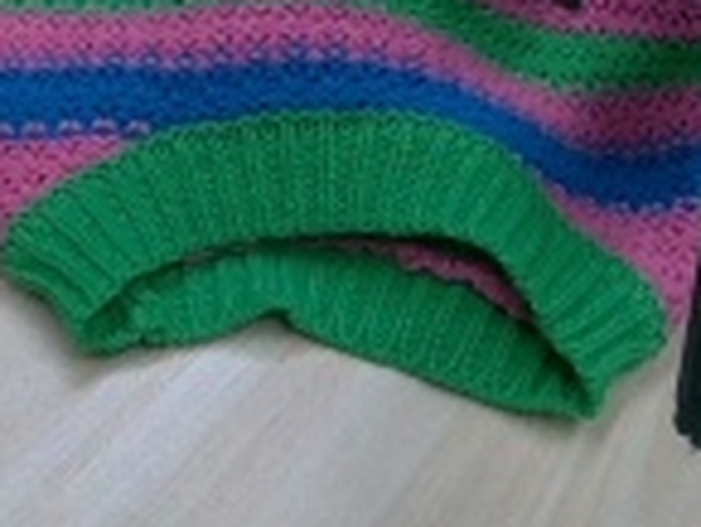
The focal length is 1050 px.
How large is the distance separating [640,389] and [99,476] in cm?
9.7

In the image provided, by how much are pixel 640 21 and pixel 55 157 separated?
120mm

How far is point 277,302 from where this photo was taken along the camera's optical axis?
0.188 metres

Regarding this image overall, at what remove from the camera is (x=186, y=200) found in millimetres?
186

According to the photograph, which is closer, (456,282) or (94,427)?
(94,427)

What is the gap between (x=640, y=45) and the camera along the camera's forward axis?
21.8 centimetres

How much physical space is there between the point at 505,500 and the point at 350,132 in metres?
0.068

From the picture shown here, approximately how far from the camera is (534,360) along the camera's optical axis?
189 mm

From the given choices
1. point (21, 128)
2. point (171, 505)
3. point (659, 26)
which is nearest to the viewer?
point (171, 505)

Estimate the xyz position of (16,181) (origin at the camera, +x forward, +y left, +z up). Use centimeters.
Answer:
(18.4, 6.1, 1.5)

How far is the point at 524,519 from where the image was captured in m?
0.176

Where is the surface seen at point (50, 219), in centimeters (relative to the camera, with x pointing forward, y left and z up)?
(18.0, 5.3, 0.8)

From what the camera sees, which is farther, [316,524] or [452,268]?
[452,268]

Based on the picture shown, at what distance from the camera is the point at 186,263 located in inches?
7.37

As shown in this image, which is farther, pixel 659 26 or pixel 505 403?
pixel 659 26

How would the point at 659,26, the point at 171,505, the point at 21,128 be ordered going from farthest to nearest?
the point at 659,26, the point at 21,128, the point at 171,505

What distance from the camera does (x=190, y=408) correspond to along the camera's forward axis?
17.8 cm

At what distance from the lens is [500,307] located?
19.2 cm

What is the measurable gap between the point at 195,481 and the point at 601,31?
12.1 cm

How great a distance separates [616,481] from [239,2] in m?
0.108

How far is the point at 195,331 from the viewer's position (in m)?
0.184

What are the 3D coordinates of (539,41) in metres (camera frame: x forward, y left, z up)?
(0.214, -0.037, 0.045)

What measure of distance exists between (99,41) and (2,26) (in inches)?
0.76
